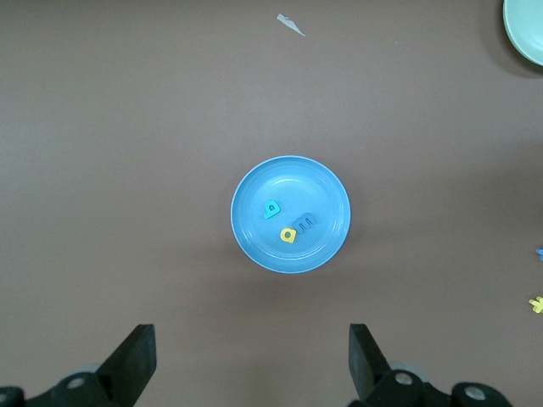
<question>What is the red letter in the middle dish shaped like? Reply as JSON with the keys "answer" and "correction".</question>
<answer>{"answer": null, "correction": "There is no red letter in the middle dish; the letters there are green, yellow and blue."}</answer>
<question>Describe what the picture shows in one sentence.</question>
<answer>A robot gripper's two dark fingers reach in from the bottom over a grey-brown surface with a blue plate holding three small letters, part of a pale green dish at the top right, a white scrap near the top, and small blue and yellow pieces at the right edge.</answer>
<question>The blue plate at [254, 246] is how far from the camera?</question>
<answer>The camera is 56.5 centimetres from the blue plate at [254, 246].</answer>
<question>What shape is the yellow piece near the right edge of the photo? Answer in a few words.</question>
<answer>Like a small flower or splat</answer>
